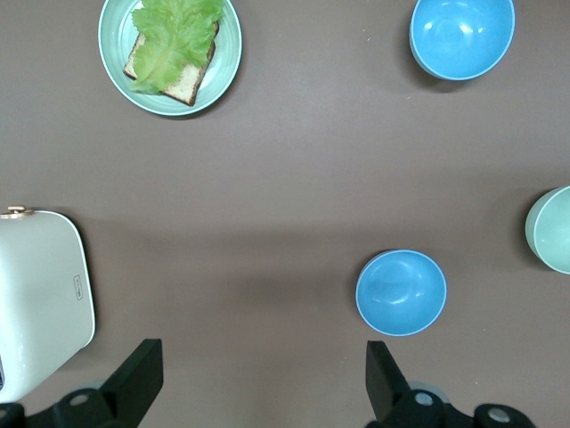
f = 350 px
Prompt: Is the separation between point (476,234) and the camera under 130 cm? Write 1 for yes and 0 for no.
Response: 1

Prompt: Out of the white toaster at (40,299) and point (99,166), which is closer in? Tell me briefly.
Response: That would be the white toaster at (40,299).

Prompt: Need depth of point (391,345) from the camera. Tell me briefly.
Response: Its depth is about 57.7 cm.

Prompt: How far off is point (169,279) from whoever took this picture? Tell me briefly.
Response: The camera is 55.9 cm from point (169,279).

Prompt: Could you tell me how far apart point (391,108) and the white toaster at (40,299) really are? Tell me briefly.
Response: About 54.5 cm apart.

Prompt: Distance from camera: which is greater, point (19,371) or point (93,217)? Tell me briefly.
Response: Point (93,217) sits farther back.

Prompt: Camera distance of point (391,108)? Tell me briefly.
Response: Close to 51.0 cm.

